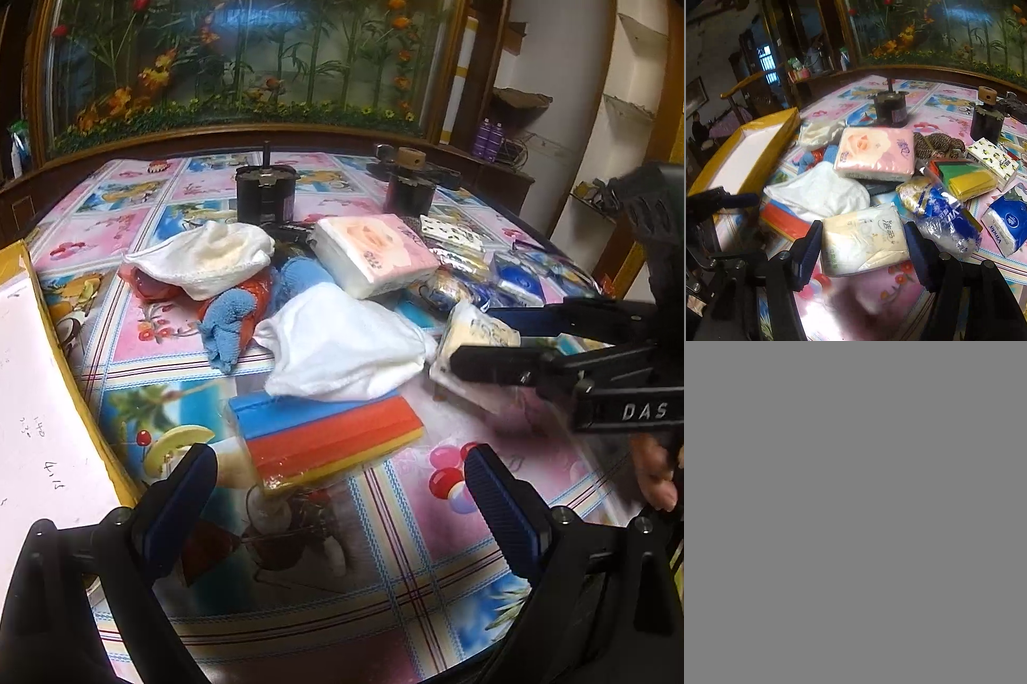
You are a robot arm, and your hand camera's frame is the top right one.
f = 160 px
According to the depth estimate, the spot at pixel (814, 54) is 140 cm from the camera.
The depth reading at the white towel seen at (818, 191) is 16 cm.
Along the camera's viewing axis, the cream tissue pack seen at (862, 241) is 10 cm out.
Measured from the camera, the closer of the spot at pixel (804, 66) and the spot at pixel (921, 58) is the spot at pixel (921, 58).
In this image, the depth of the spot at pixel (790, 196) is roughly 16 cm.
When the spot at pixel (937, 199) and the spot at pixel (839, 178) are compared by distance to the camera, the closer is the spot at pixel (937, 199).
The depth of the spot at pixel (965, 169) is 14 cm.
